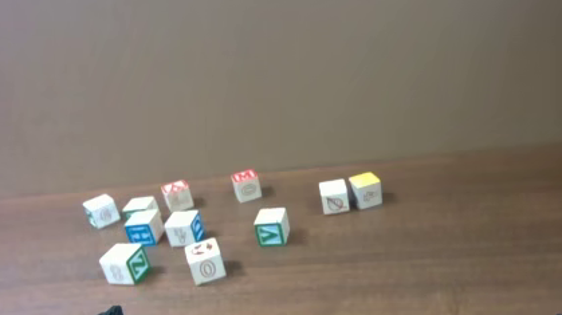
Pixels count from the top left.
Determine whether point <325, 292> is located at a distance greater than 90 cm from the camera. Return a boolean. False
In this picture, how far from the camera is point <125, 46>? Point <125, 46> lies at roughly 60.8 cm from the camera.
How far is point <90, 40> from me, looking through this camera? Point <90, 40> lies at roughly 61.2 cm from the camera.
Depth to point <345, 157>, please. Relative to the camera, point <345, 157> sits at a depth of 62.7 cm.
